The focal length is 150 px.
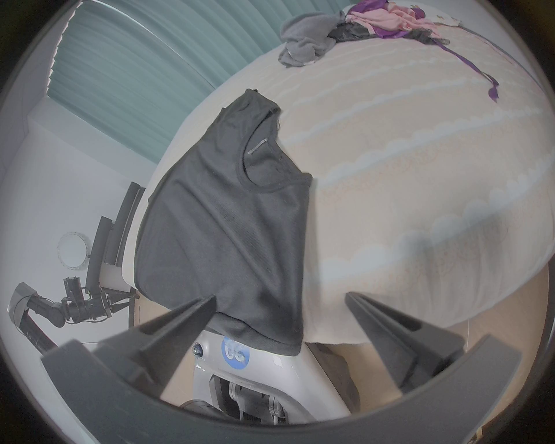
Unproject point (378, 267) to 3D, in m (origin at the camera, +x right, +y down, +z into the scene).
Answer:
(0.066, 0.030, 0.085)

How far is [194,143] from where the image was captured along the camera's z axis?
409 millimetres

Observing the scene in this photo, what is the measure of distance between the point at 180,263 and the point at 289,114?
0.918 feet

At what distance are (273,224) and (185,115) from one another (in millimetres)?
2117

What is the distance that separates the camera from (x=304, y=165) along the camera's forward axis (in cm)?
14.7

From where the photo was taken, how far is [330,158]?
13.3 cm

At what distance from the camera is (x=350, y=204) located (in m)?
0.11

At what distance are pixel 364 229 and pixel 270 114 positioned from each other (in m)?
0.22

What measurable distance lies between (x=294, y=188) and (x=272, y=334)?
12.5 centimetres

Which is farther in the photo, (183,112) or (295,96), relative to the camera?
(183,112)

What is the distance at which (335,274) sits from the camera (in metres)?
0.10

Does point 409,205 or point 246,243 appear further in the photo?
point 246,243

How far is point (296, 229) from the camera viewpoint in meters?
0.12

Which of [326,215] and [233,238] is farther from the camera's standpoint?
[233,238]

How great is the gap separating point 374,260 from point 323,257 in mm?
36

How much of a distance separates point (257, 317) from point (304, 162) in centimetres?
15.1

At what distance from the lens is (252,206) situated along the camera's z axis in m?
0.16

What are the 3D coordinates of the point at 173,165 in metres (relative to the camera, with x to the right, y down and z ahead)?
(-0.352, -0.193, 0.428)

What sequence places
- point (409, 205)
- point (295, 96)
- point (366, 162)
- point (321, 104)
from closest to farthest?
point (409, 205)
point (366, 162)
point (321, 104)
point (295, 96)

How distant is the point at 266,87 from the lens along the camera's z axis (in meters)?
0.29

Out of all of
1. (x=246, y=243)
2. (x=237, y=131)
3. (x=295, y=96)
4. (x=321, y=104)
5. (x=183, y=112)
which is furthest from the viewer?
(x=183, y=112)

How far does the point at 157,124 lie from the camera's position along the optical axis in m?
1.41

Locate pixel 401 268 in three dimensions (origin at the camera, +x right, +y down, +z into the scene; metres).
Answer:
(0.080, 0.030, 0.076)
